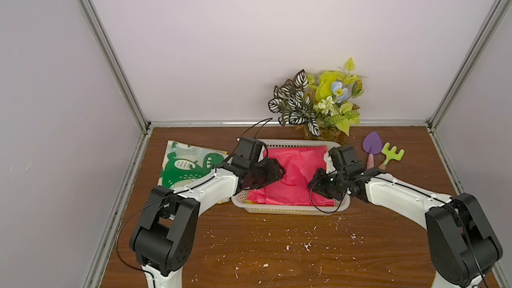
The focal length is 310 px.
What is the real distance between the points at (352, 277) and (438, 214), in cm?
43.9
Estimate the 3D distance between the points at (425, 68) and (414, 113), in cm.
22.5
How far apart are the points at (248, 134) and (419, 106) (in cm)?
76.9
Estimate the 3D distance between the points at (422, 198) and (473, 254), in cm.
11.6
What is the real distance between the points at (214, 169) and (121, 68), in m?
0.631
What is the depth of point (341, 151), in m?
0.751
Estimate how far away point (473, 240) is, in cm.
50.9
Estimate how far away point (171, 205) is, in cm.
56.1
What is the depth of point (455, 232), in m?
0.491
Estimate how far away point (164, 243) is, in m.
0.516
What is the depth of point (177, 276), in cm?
59.1
